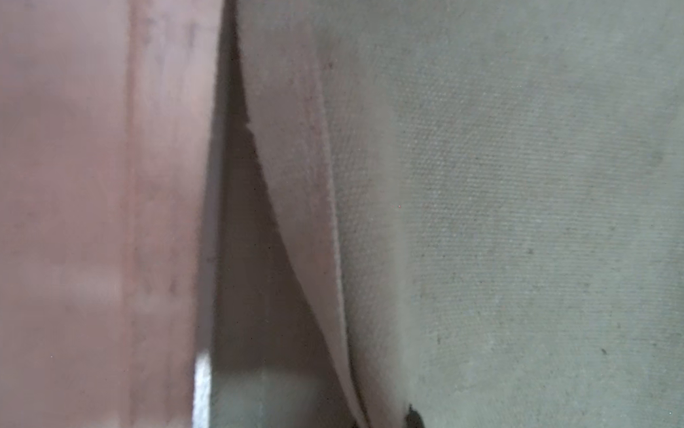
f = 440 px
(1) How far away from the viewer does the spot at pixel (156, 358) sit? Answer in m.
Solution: roughly 0.091 m
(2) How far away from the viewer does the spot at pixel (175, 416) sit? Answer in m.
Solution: roughly 0.094 m
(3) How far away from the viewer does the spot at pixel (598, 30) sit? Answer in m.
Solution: roughly 0.087 m
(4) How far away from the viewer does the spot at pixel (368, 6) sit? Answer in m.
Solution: roughly 0.079 m
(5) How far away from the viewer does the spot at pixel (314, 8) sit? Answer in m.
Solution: roughly 0.077 m
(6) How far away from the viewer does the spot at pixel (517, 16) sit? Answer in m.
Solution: roughly 0.083 m
